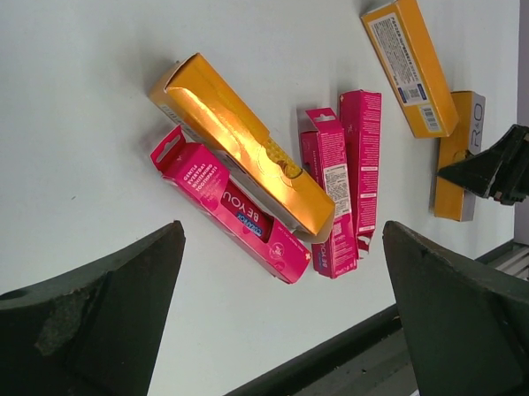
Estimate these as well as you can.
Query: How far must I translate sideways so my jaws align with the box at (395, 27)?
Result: right 0.127 meters
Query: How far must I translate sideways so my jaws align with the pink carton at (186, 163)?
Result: left 0.074 meters
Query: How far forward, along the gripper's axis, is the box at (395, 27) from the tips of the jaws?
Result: 0.306 meters
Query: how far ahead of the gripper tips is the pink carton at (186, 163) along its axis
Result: 0.100 meters
